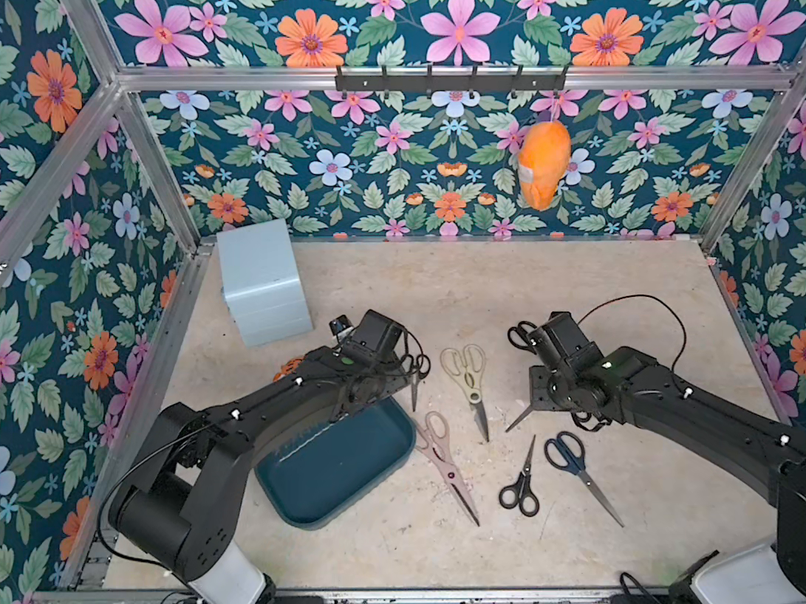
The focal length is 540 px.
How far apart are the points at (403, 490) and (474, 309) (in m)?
0.390
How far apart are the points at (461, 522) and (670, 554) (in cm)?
31.6
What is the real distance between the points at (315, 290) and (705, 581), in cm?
82.3
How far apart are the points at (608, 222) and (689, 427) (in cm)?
77.3
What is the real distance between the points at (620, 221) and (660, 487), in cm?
59.9
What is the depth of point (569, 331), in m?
0.692
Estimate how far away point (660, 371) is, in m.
0.603
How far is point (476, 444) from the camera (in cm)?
92.2
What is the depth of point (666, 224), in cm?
123.9
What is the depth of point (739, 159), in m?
1.097
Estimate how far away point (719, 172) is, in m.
1.135
